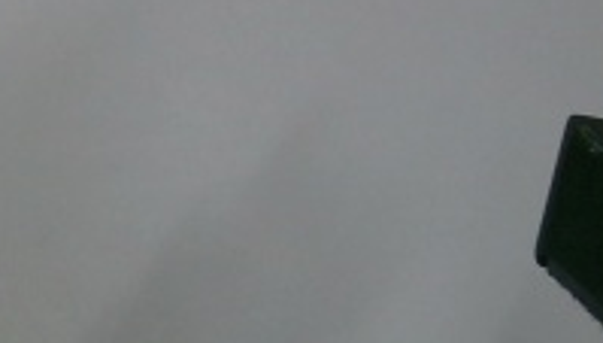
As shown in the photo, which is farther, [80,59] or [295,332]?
[80,59]

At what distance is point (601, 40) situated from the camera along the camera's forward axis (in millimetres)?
219

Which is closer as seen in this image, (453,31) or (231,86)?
(231,86)

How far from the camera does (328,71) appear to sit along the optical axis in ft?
0.649

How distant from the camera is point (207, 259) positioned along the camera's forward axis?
165 mm

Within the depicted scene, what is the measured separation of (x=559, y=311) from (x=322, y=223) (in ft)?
0.196

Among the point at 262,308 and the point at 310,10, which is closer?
the point at 262,308

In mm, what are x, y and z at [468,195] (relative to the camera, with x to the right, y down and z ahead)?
(43, 6, 186)

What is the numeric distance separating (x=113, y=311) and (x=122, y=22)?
9.0cm

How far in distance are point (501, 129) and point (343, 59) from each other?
0.157ft

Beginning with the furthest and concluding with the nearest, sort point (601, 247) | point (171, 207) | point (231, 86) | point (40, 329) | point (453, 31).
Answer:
point (453, 31), point (231, 86), point (171, 207), point (40, 329), point (601, 247)

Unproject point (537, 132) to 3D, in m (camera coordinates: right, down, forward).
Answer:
(0.064, -0.011, 0.199)

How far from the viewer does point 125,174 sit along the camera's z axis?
0.563 feet

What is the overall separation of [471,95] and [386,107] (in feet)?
0.084

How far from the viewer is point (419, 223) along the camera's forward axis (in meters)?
0.180

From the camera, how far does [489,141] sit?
0.195m

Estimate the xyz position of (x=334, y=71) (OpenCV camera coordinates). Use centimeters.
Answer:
(0.9, -3.0, 19.8)

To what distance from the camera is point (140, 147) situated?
0.579 ft

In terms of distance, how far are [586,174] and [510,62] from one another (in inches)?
5.35

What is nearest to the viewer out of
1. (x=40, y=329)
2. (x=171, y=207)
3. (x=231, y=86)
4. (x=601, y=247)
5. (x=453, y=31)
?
(x=601, y=247)

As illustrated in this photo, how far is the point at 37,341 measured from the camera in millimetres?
147

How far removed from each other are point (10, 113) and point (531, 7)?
0.536 ft

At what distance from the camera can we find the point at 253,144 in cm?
18.3
